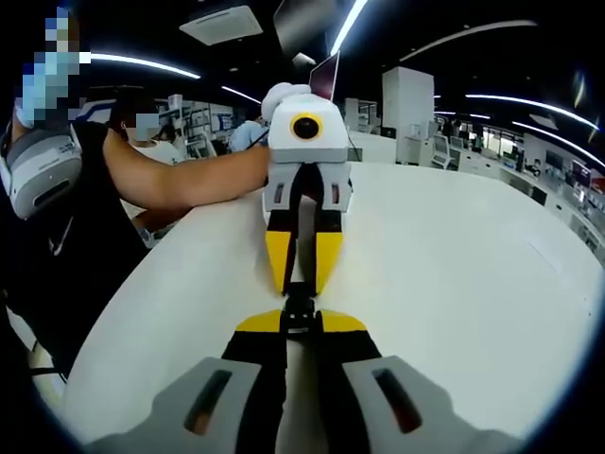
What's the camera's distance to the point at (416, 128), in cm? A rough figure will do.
~354 cm
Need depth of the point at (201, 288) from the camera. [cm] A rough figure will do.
~15 cm
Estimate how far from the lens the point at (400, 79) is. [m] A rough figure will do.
~3.17 m
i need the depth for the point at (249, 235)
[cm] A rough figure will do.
~23 cm
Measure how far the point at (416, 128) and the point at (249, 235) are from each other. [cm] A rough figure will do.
~477 cm
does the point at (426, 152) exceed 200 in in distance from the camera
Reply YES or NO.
NO
